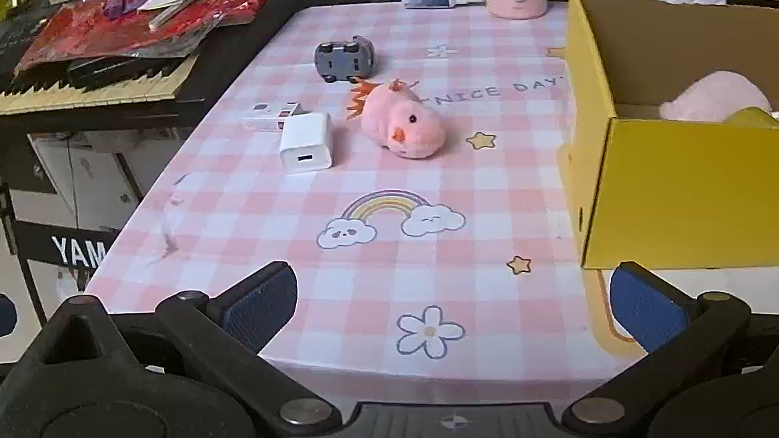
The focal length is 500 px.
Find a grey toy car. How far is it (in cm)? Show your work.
Location: (343, 57)
Opposite edges: (315, 65), (375, 55)
Size in the image = sqrt((375 - 315)^2 + (65 - 55)^2) = 61 px
Actual size ≈ 6.7 cm
Distance from the camera = focal length * actual size / size in the image = 500 * 6.7 / 61 = 54.9 cm
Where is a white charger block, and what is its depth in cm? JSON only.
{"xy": [305, 143], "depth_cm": 39.7}
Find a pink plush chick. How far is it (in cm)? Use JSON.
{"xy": [402, 127], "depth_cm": 39.5}
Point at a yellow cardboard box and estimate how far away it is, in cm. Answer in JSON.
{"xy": [735, 199], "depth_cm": 26.4}
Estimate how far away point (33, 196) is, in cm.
151.1
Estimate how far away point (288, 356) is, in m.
0.266
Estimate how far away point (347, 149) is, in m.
0.431
